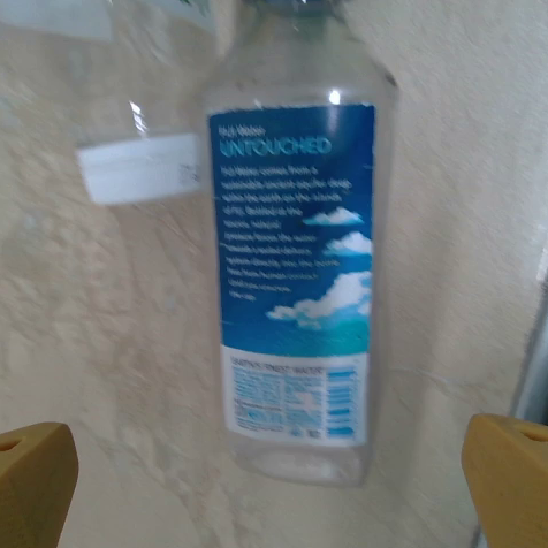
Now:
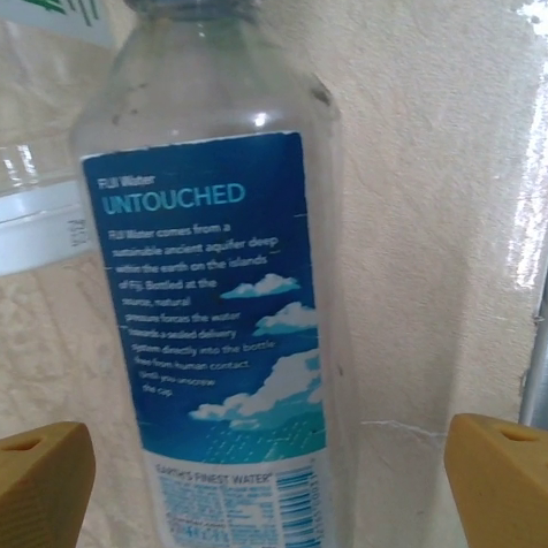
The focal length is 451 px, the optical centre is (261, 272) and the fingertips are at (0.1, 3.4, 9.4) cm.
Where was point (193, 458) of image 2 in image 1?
[264, 351]
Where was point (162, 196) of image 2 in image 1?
[269, 144]
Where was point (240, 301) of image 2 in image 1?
[317, 227]
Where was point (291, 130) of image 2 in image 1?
[369, 103]
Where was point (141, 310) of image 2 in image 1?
[238, 230]
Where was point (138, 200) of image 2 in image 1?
[250, 146]
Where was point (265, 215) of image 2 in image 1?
[343, 164]
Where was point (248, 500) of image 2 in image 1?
[303, 388]
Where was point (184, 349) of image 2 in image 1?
[269, 262]
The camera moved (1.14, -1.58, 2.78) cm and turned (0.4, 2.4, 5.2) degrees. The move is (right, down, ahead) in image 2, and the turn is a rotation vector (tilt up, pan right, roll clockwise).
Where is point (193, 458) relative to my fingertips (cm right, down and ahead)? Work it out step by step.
Same point in image 1: (264, 351)
Lens distortion: small
With the camera's turn undone = (264, 351) rotated by (-0.4, -2.4, -5.2) degrees = (252, 355)
Shift in y = 355 - 458 = -103 px
Pixels from centre = 355 - 272 = 83 px
Depth = (focal length × move down - pixels from centre × move ahead) / shift = (451 × (-1.58) - 83 × 2.78) / (-103) = (-712.58 - 230.74) / (-103) = -943.32 / (-103) = 9.2 cm
Right of the camera = (x - centre x) × depth / focal length = (193 - 261) × 9.2 / 451 = -1.4 cm
Down from the camera = (y - centre y) × depth / focal length = (458 - 272) × 9.2 / 451 = 3.8 cm
Offset = (right, down, depth) - fingertips = (-1.4, 3.8, 9.2) - (0.1, 3.4, 9.4) = (-1.5, 0.4, -0.2) cm
Between the fingers? yes
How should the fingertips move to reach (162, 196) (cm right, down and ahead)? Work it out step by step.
Same point in image 1: (269, 144)
Lens distortion: small
With the camera's turn undone = (269, 144) rotated by (-0.4, -2.4, -5.2) degrees = (239, 148)
Shift in x = 239 - 162 = 77 px
Pixels from centre = 239 - 261 = -22 px
Depth = (focal length × move right - pixels from centre × move ahead) / shift = (451 × 1.14 - (-22) × 2.78) / 77 = (514.14 - (-61.16)) / 77 = 575.3 / 77 = 7.5 cm
Right of the camera = (x - centre x) × depth / focal length = (162 - 261) × 7.5 / 451 = -1.6 cm
Down from the camera = (y - centre y) × depth / focal length = (196 - 272) × 7.5 / 451 = -1.3 cm
Offset = (right, down, depth) - fingertips = (-1.6, -1.3, 7.5) - (0.1, 3.4, 9.4) = (-1.7, -4.7, -1.9) cm
Between the fingers? no
